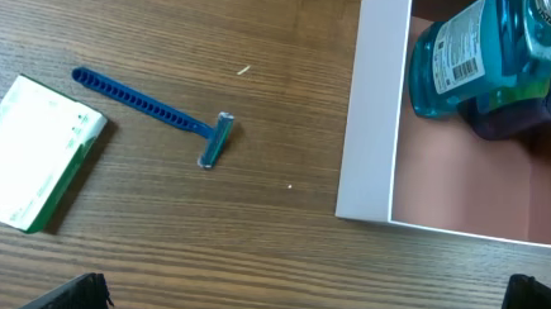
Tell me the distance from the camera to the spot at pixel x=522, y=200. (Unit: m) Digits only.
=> 0.360
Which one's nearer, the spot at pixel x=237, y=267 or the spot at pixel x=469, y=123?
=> spot at pixel x=237, y=267
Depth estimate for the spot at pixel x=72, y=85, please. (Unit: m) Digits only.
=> 0.301
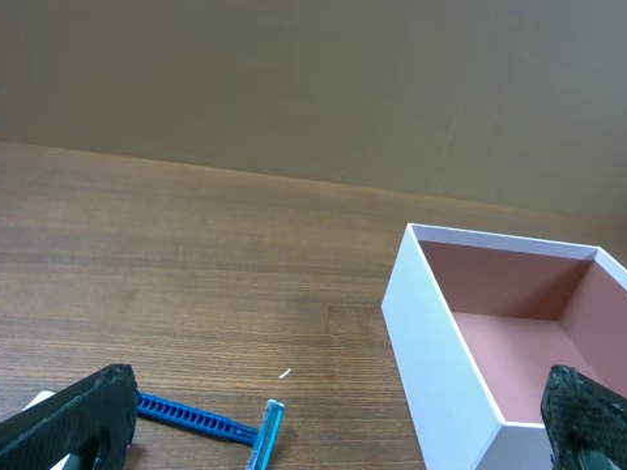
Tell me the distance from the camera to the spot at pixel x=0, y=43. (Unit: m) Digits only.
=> 0.514
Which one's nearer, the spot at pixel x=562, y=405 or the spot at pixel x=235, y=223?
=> spot at pixel x=562, y=405
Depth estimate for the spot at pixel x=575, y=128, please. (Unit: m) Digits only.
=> 0.604
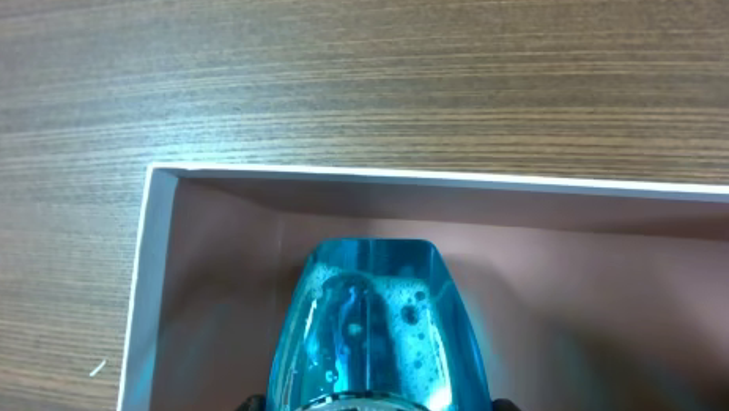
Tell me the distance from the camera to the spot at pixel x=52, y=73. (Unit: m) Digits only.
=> 0.291
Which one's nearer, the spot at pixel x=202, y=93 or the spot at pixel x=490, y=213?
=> spot at pixel x=490, y=213
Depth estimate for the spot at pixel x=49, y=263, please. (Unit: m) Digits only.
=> 0.272
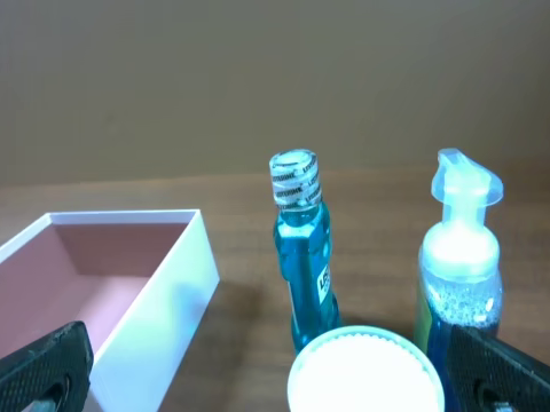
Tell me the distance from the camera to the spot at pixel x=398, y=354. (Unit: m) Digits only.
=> 0.209
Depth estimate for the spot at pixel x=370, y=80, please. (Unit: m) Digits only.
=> 0.546
